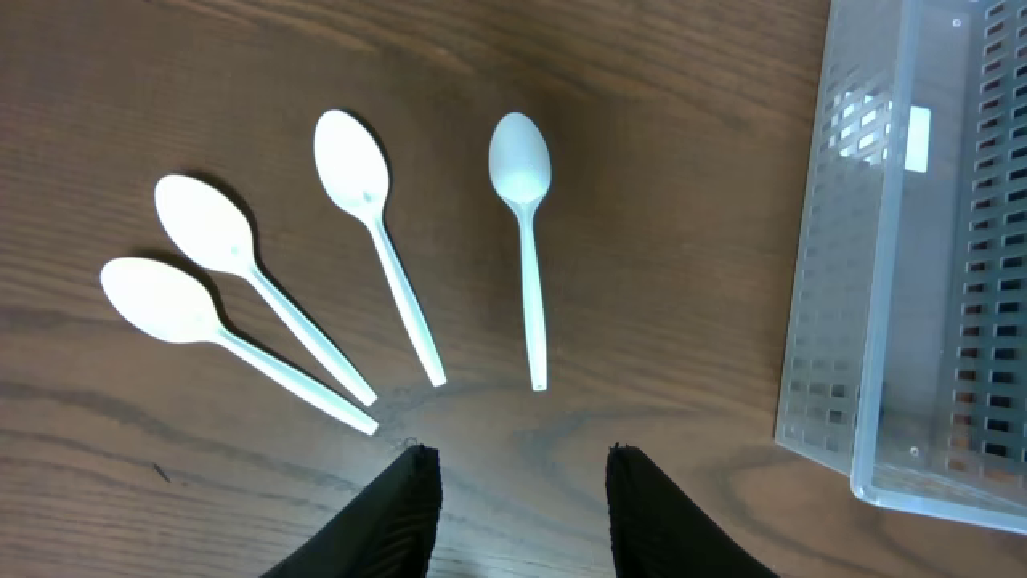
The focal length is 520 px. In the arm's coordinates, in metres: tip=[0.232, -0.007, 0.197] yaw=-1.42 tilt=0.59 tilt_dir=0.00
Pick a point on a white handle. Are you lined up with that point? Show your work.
White handle: pixel (312, 392)
Going straight down, the gripper lands at: (480, 394)
Error right in the picture: about -0.095 m
Error up in the picture: about 0.001 m
Picture right, in the arm's axes = (cos(yaw), sin(yaw)) = (cos(-1.42), sin(-1.42)) = (0.150, -0.989)
Picture up, in the arm's axes = (-sin(yaw), cos(yaw)) = (0.989, 0.150)
Move = error right * picture right + error up * picture up = -0.095 * (0.150, -0.989) + 0.001 * (0.989, 0.150) = (-0.013, 0.094) m
New position = tip + move = (0.232, -0.007) + (-0.013, 0.094) = (0.219, 0.087) m
Length of the move = sqrt((-0.013)^2 + 0.094^2) = 0.095 m
Lined up (within 0.02 m)? 0.095 >= 0.02, so no
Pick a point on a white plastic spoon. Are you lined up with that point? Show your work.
White plastic spoon: pixel (204, 222)
Going straight down, the gripper lands at: (480, 394)
Error right in the picture: about -0.157 m
Error up in the picture: about 0.096 m
Picture right, in the arm's axes = (cos(yaw), sin(yaw)) = (cos(-1.42), sin(-1.42)) = (0.150, -0.989)
Picture up, in the arm's axes = (-sin(yaw), cos(yaw)) = (0.989, 0.150)
Move = error right * picture right + error up * picture up = -0.157 * (0.150, -0.989) + 0.096 * (0.989, 0.150) = (0.071, 0.170) m
New position = tip + move = (0.232, -0.007) + (0.071, 0.170) = (0.303, 0.163) m
Length of the move = sqrt(0.071^2 + 0.170^2) = 0.184 m
Lined up (within 0.02 m)? 0.184 >= 0.02, so no
